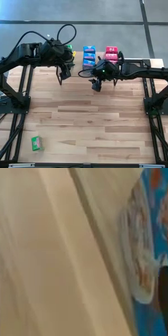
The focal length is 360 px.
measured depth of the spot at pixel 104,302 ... 34.4 centimeters
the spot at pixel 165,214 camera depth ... 14.4 centimeters
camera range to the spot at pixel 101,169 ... 21.6 centimeters
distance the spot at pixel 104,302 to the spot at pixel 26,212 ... 11.6 centimeters
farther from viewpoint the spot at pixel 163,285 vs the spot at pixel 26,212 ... the spot at pixel 26,212
